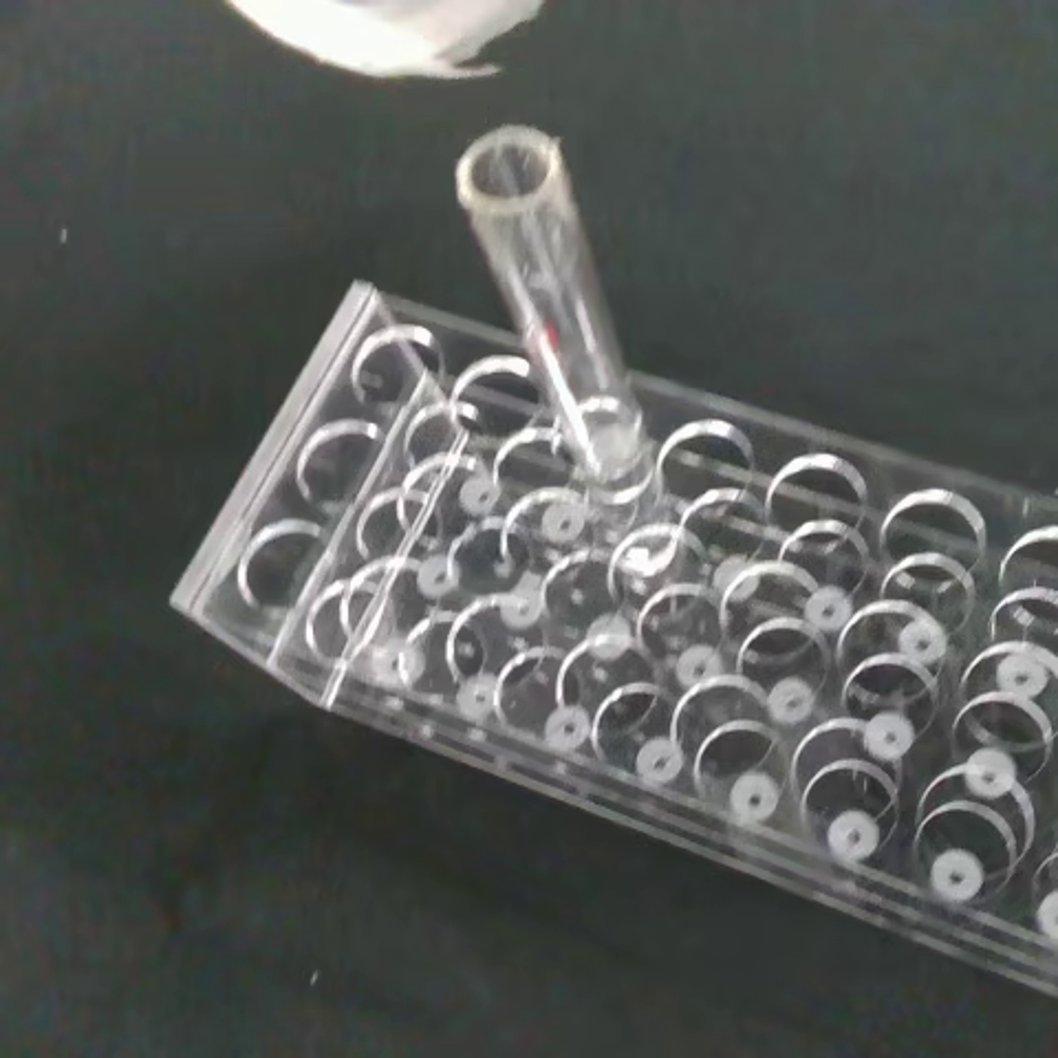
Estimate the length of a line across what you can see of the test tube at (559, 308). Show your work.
Actual span ≈ 1.6 cm
Edges: (516, 322), (602, 296)
Apparent span = √((602 − 516)² + (322 − 296)²) = 90 px
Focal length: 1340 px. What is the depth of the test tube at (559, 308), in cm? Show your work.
Depth = focal length × actual span / apparent span = 1340 × 1.6 / 90 = 23.8 cm
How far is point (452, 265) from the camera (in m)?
0.382
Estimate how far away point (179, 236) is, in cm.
39.7
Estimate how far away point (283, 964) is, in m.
0.309
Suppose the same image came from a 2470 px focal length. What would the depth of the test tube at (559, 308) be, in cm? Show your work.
Depth = focal length × actual span / apparent span = 2470 × 1.6 / 90 = 43.9 cm
